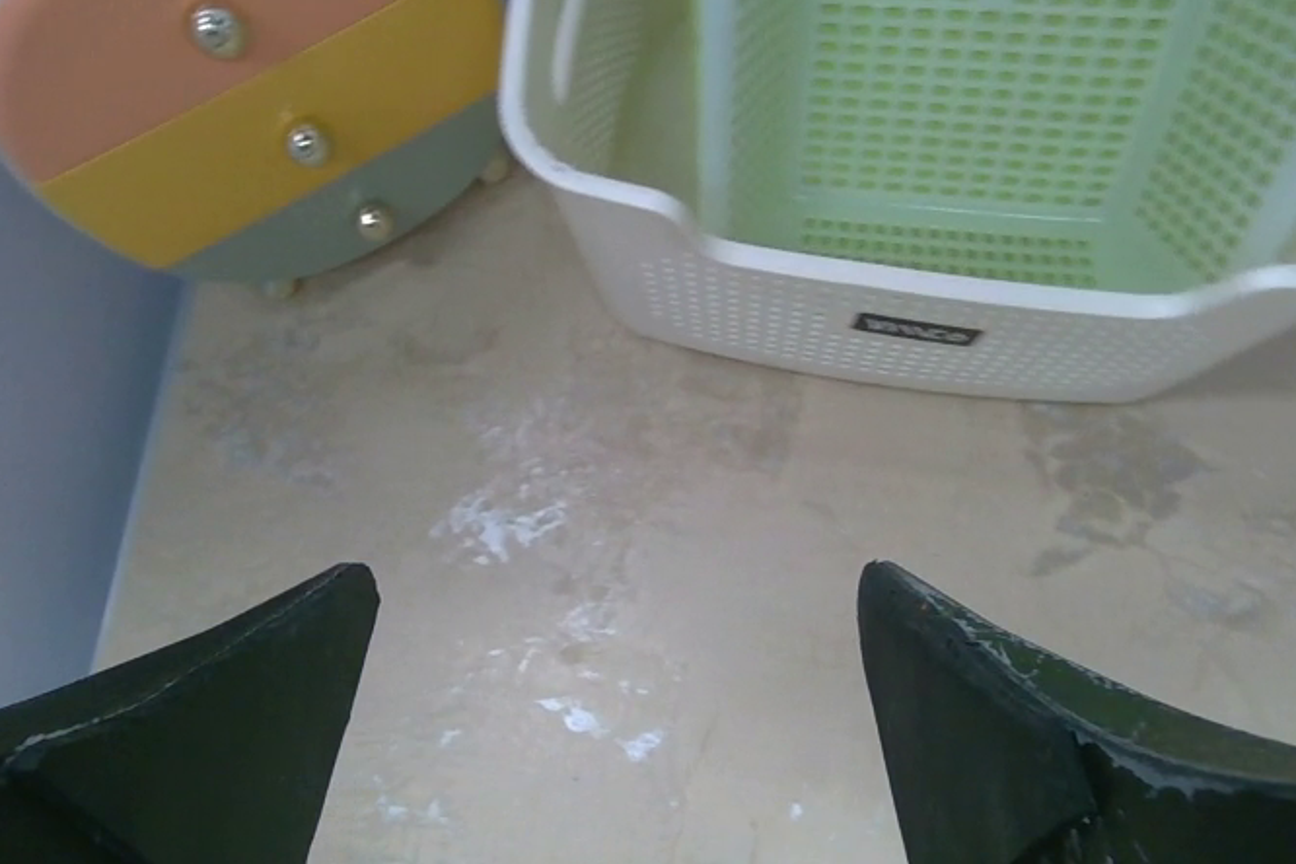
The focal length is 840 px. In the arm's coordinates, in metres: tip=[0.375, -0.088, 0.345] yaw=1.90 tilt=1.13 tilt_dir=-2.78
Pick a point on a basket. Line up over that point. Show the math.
Basket: pixel (841, 300)
Going straight down, the gripper lands at: (695, 654)
Gap right in the image ≈ 0.073 m
Gap up in the image ≈ 0.147 m
Image right, in the arm's axes = (cos(yaw), sin(yaw)) = (cos(1.90), sin(1.90)) = (-0.323, 0.946)
Image up, in the arm's axes = (-sin(yaw), cos(yaw)) = (-0.946, -0.323)
Move = gap right × image right + gap up × image up = 0.073 × (-0.323, 0.946) + 0.147 × (-0.946, -0.323) = (-0.163, 0.022) m
Target = tip + move = (0.375, -0.088) + (-0.163, 0.022) = (0.212, -0.066) m
Length of the move = √((-0.163)² + 0.022²) = 0.164 m
Already lined up (within 0.02 m)? 0.164 ≥ 0.02, so no
